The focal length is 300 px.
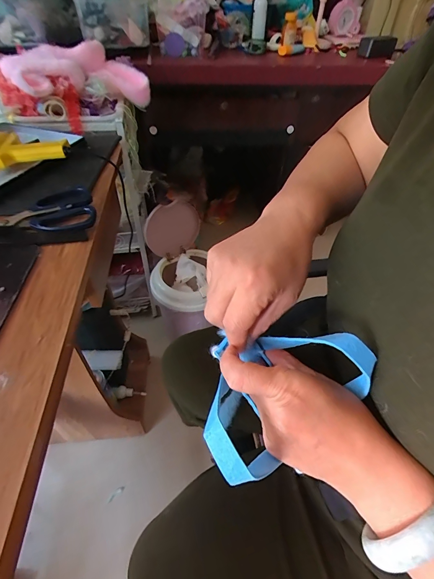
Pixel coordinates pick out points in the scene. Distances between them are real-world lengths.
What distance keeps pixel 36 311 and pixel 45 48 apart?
2.687 feet

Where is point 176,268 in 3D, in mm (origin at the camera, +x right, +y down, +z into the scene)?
(-131, -67, 974)

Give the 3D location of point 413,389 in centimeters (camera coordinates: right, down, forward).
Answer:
(11.9, 6.1, 18.3)

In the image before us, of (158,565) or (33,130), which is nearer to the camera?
(158,565)

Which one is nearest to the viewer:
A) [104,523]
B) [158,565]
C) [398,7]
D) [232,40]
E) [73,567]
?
[158,565]

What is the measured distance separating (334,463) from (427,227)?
166mm

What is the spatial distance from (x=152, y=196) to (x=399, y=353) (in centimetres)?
95.4

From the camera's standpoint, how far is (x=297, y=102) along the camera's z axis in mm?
1048

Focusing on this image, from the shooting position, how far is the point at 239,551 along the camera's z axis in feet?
1.16

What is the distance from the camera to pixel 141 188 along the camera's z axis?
3.446 feet

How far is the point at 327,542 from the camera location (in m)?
0.32

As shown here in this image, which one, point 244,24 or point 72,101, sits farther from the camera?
point 244,24

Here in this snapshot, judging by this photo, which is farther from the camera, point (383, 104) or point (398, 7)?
point (398, 7)

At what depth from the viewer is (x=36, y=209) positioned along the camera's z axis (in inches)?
15.53

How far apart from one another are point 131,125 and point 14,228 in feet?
1.83

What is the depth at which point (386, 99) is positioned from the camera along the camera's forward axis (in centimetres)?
26.7

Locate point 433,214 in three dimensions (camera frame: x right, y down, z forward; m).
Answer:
(0.137, -0.048, 0.191)

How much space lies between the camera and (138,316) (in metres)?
1.16

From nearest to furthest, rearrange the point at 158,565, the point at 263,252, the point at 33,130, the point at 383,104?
the point at 263,252 → the point at 383,104 → the point at 158,565 → the point at 33,130

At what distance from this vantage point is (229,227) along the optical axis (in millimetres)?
1679

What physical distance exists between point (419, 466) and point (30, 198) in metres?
0.51

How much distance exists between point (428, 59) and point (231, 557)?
1.702 feet

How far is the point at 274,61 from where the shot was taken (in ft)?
3.31
